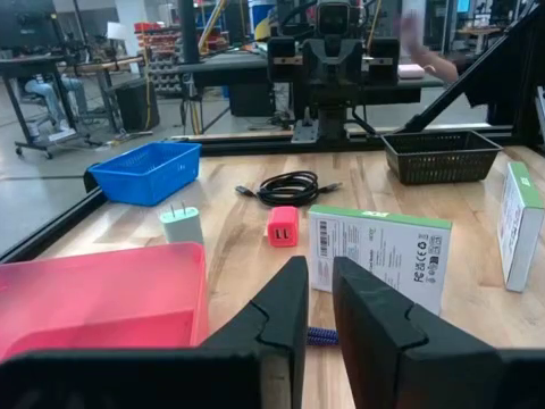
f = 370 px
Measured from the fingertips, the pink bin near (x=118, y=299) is 32.2 centimetres away.
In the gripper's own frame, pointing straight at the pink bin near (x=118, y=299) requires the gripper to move down.
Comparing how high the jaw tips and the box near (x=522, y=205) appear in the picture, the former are lower.
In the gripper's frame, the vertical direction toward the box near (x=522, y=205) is down.
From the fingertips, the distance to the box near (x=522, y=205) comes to 27.3 centimetres.
